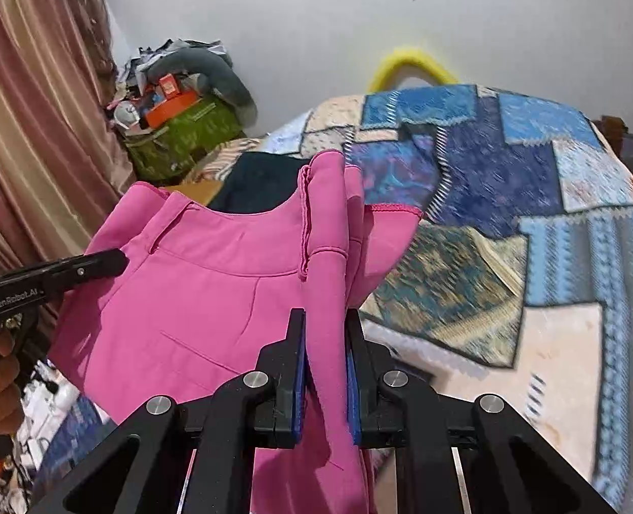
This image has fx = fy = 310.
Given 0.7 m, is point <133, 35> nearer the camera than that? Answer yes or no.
No
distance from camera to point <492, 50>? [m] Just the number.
0.9
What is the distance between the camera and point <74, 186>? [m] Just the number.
1.3
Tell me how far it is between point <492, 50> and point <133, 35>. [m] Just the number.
2.1
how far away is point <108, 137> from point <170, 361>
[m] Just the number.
1.9
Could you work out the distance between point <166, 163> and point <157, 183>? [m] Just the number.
0.2
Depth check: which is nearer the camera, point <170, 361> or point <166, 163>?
point <170, 361>
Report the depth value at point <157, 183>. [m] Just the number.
1.7
